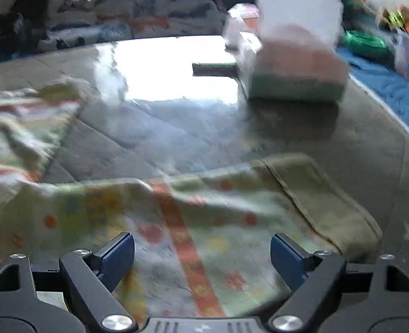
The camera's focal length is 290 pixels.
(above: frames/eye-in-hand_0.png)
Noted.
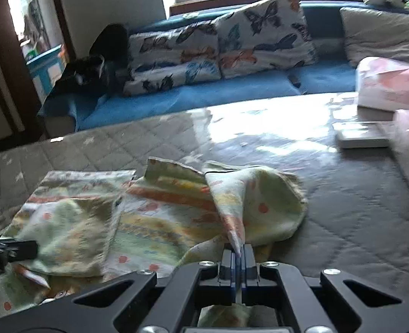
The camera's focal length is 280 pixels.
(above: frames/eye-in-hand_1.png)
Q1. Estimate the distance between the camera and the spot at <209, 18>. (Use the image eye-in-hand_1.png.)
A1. 1664 millimeters

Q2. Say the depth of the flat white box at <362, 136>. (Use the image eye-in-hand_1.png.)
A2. 301 millimeters

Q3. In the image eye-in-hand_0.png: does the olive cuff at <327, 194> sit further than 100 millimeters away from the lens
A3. yes

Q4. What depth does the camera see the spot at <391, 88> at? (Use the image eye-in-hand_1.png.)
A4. 337 millimeters

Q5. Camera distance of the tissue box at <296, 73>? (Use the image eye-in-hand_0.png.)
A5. 294 millimeters

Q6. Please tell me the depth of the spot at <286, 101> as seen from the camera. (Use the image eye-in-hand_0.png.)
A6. 322 millimeters

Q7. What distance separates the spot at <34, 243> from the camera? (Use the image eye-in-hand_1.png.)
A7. 252 millimeters

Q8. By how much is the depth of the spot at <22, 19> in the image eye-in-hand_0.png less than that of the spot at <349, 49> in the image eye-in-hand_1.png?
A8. 319 millimeters

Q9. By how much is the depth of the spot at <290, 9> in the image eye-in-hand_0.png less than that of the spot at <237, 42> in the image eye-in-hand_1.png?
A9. 1305 millimeters

